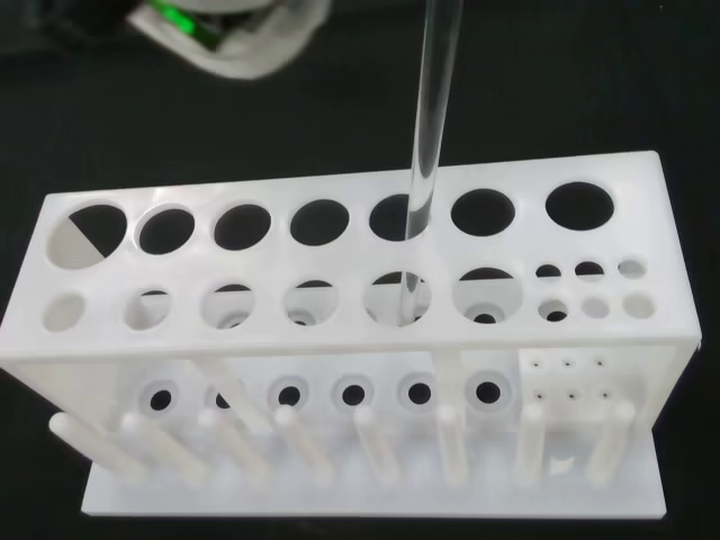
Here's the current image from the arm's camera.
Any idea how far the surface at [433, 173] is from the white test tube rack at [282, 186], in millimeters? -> About 60 millimeters.
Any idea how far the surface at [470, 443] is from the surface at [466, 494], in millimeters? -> About 20 millimeters.
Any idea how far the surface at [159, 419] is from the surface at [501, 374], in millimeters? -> About 149 millimeters.
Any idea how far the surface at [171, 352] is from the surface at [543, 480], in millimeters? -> About 146 millimeters.
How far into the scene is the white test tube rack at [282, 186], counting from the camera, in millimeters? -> About 253 millimeters.
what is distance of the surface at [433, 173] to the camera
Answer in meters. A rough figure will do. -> About 0.22 meters.
